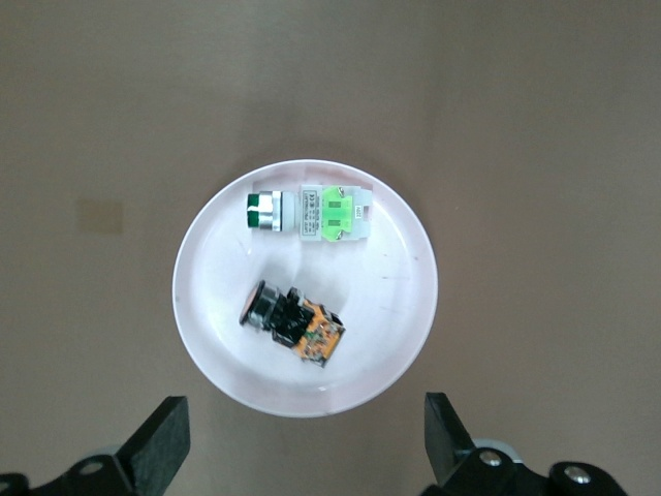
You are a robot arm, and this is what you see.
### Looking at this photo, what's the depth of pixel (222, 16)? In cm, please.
Maybe 25.8 cm.

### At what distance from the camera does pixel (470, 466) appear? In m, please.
Around 0.102 m.

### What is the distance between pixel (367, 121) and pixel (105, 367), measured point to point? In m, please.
Just about 0.255 m.

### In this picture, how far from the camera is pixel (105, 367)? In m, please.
About 0.284 m from the camera.

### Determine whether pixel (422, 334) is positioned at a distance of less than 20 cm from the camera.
No

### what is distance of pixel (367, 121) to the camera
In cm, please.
Depth: 28.1 cm.

